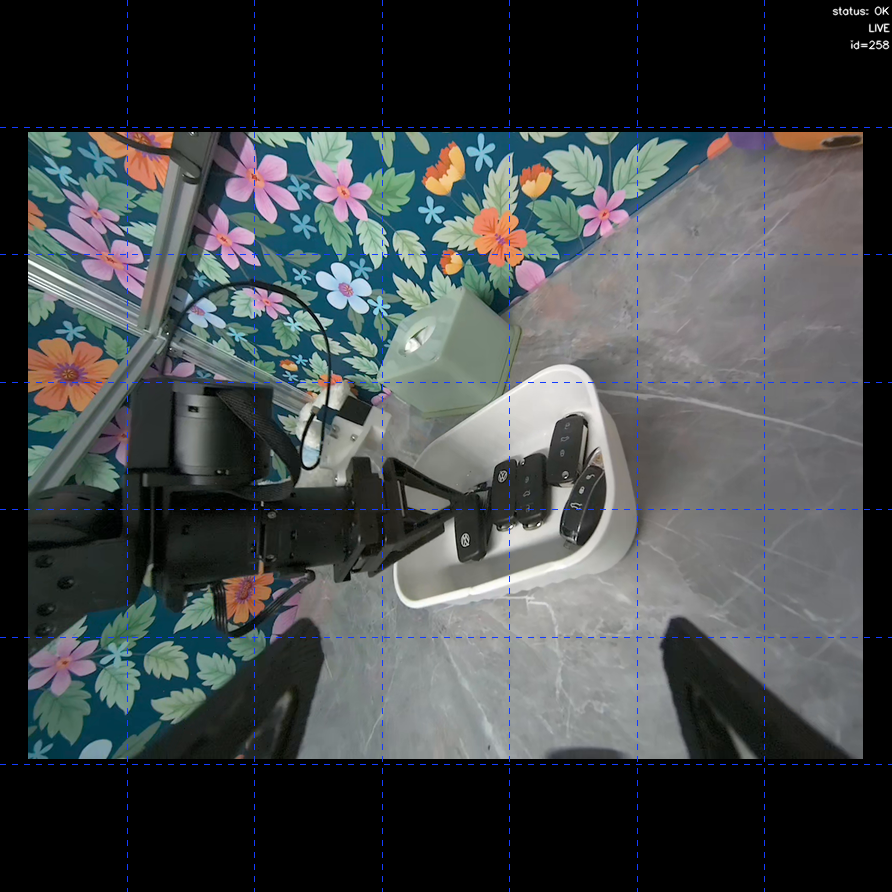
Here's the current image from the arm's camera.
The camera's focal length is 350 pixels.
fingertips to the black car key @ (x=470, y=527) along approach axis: 21.4cm.
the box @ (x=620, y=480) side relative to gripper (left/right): Right.
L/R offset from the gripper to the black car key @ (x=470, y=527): Left by 1.3cm.
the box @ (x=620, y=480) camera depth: 23.8cm.
